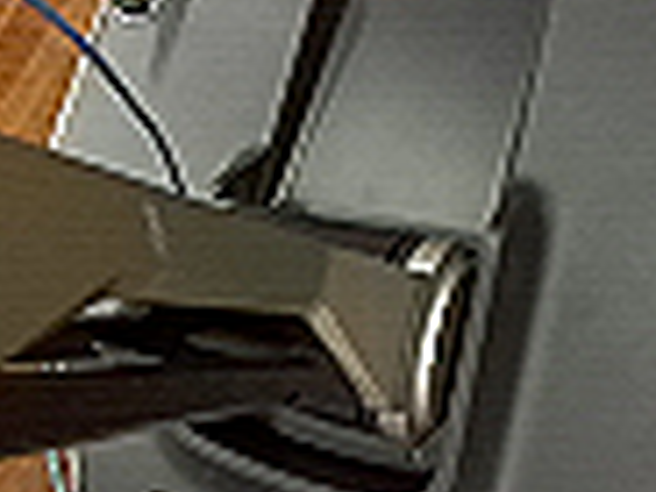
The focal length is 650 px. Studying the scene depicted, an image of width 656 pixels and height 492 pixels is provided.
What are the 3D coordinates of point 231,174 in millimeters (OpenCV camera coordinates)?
(-72, -54, 495)

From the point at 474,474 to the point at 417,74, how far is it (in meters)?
0.29

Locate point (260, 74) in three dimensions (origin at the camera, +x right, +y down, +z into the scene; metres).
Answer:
(-0.053, -0.135, 0.517)

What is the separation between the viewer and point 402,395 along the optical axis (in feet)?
1.15

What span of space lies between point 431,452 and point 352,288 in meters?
0.14

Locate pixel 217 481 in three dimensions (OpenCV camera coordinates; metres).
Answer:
(-0.080, 0.172, 0.473)

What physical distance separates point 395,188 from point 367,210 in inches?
1.10

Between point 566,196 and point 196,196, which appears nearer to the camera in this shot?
point 566,196

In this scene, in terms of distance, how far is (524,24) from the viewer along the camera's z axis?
462 millimetres

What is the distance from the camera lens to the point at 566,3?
0.42 m

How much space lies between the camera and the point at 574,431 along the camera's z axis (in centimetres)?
35.5

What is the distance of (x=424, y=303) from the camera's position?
350 millimetres

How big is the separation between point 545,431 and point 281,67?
330 millimetres

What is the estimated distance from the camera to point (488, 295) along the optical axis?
14.49 inches

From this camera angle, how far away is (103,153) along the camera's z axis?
563 millimetres

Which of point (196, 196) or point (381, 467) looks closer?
point (381, 467)

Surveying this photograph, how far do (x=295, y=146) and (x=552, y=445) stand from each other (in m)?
0.31

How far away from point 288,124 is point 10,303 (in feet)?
1.19

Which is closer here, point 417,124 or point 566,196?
point 566,196

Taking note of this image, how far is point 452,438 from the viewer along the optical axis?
362mm

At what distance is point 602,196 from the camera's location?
382 mm

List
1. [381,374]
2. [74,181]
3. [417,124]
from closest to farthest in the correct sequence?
[74,181] → [381,374] → [417,124]

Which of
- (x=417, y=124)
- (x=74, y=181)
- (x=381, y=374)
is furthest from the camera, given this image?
(x=417, y=124)
